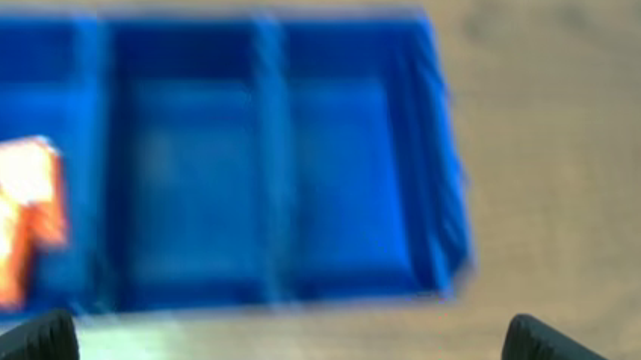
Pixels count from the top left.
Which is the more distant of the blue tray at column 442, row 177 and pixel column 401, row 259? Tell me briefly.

That would be pixel column 401, row 259.

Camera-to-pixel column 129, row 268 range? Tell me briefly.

Approximately 29.8cm.

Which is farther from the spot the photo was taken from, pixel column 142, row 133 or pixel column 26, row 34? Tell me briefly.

Pixel column 142, row 133, I'd say.

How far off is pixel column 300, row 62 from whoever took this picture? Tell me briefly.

32.6cm or so.

